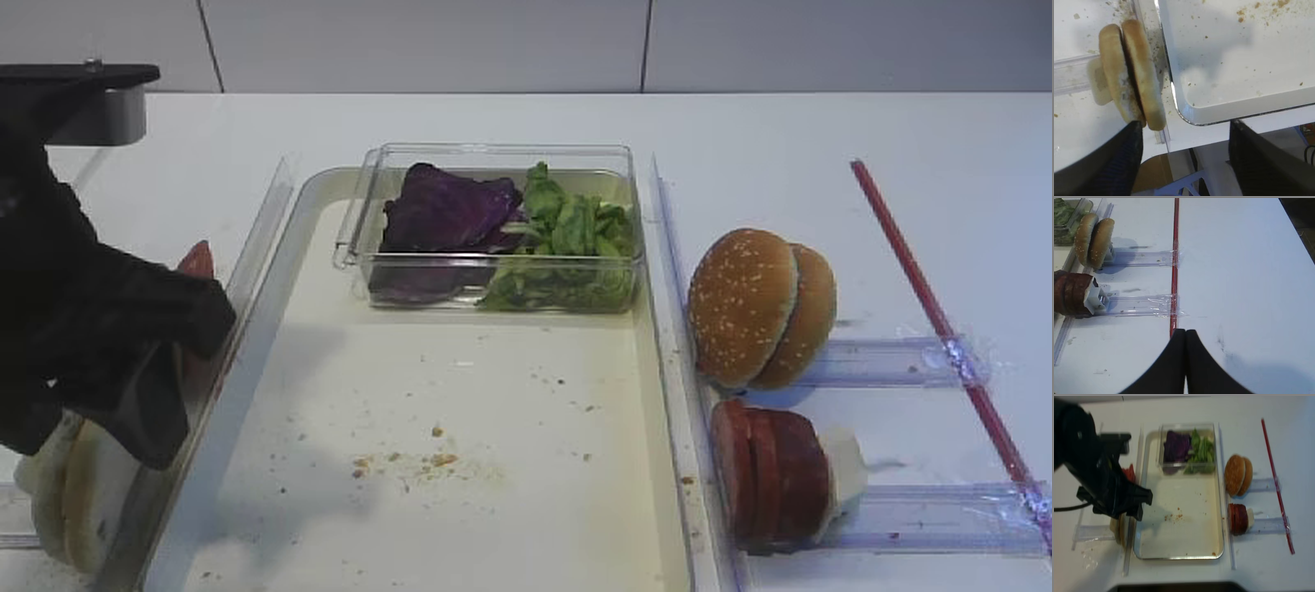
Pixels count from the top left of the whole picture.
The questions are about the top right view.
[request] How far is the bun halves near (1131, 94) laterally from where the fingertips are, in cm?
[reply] 3.7 cm to the left.
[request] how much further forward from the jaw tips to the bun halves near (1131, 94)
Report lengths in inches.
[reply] About 0.9 in.
